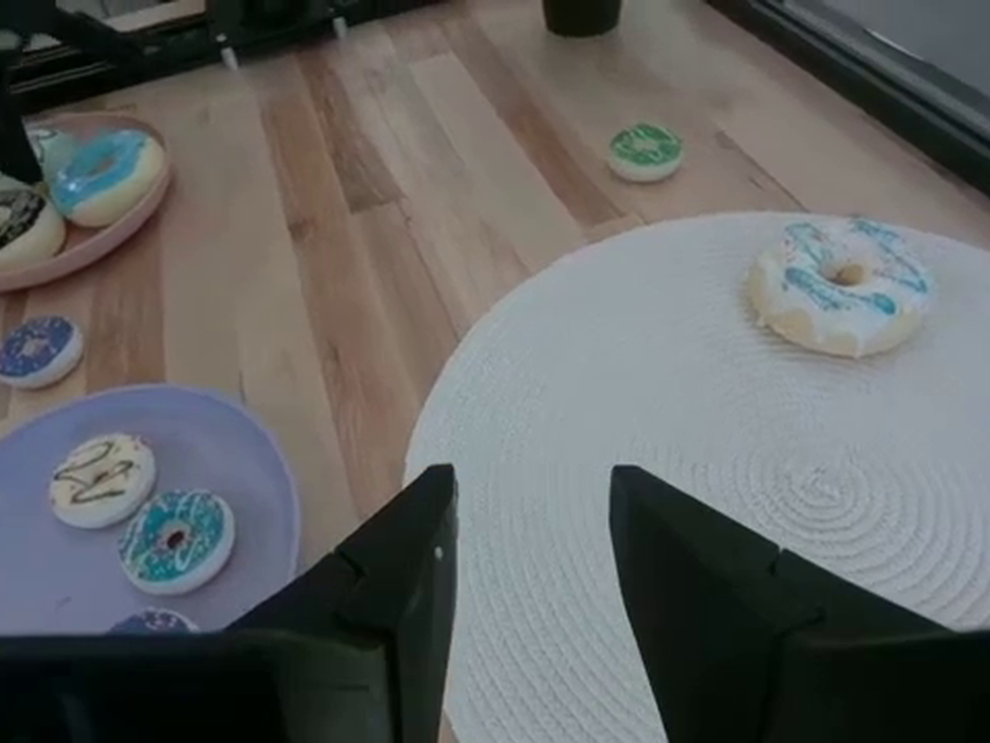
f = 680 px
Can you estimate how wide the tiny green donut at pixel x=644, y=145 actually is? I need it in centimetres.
I'd say 4.5 centimetres.
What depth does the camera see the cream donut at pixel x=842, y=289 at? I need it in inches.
12.6 inches, roughly.
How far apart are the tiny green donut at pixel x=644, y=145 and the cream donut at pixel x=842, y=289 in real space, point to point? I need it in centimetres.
Just about 18.0 centimetres.
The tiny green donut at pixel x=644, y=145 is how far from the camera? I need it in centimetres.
Roughly 44.6 centimetres.
